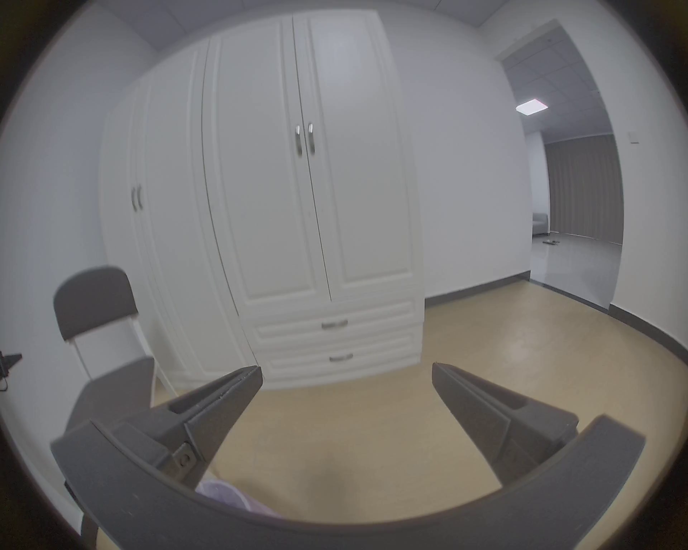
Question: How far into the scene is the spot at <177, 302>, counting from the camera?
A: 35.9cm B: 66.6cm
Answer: B: 66.6cm

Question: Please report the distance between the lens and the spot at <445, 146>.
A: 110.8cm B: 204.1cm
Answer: A: 110.8cm

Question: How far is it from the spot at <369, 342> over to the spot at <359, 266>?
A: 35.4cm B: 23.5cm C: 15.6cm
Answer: A: 35.4cm

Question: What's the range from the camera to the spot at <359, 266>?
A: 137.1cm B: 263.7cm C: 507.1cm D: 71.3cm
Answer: D: 71.3cm

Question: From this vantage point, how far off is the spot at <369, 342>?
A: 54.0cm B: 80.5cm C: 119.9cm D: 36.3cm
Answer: B: 80.5cm

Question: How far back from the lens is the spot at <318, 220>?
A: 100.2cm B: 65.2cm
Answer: B: 65.2cm

